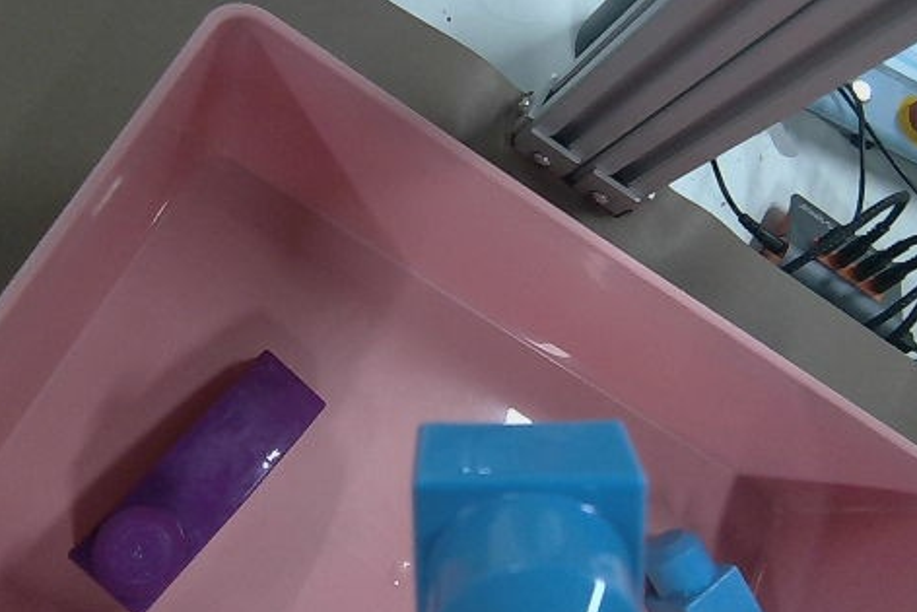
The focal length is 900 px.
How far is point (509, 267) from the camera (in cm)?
34.6
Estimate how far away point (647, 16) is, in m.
0.31
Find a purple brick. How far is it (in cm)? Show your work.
Location: (142, 544)
Edge pixels: (104, 586), (300, 378)
Size in pixels = sqrt((300 - 104)^2 + (586 - 378)^2) = 286 px
True size ≈ 9.7 cm
Distance from the camera = focal length * true size / size in pixels = 900 * 9.7 / 286 = 30.5 cm
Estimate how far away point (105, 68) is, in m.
0.37
